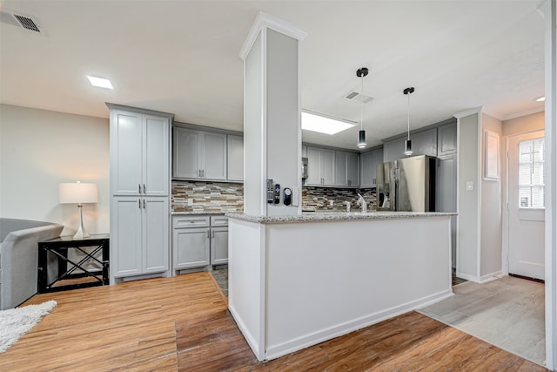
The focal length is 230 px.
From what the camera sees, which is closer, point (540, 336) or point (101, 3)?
point (101, 3)

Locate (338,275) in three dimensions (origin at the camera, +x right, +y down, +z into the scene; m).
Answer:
(0.47, 0.71, 1.80)

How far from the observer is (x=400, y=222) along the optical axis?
2143 millimetres

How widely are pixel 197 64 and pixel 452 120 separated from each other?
3676mm

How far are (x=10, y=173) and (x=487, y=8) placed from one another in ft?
17.4

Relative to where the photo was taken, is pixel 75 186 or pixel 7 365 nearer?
pixel 7 365

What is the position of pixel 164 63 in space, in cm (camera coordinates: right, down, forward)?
(-107, -116, 213)

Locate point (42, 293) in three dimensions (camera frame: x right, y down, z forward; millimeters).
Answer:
(-2758, 1249, 2645)

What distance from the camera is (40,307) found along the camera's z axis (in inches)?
87.8

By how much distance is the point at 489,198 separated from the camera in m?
3.20

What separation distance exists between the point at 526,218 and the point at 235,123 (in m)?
4.51

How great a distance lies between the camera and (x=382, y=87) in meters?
2.55

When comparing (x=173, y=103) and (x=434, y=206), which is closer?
(x=173, y=103)

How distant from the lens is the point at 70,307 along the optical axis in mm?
2316

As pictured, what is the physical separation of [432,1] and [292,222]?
1.70 metres

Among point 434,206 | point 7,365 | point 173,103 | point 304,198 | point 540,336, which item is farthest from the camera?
point 304,198

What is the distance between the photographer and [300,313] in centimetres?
165

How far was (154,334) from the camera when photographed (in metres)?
1.84

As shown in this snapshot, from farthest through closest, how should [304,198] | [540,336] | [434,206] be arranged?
[304,198]
[434,206]
[540,336]

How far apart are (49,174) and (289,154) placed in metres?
3.66

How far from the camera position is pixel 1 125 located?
3.01 m

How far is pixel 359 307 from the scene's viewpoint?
191 cm

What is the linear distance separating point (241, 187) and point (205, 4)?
3.22 m
